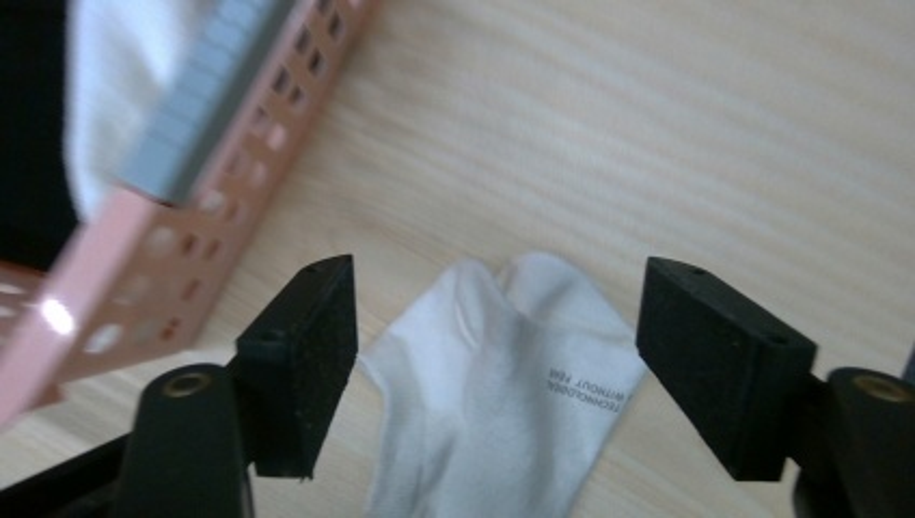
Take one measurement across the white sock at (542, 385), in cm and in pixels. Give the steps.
True size ≈ 9.7 cm
Edge pixels: (376, 385), (637, 385)
Apparent size = 637 − 376 = 261 px
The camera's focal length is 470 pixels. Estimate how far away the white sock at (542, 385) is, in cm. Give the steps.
Distance = focal length × true size ÷ apparent size = 470 × 9.7 ÷ 261 = 17.5 cm
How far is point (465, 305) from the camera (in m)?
0.178
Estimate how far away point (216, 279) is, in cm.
17.2
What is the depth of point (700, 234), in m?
0.177
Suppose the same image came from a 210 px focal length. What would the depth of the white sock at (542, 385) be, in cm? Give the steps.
Distance = focal length × true size ÷ apparent size = 210 × 9.7 ÷ 261 = 7.8 cm
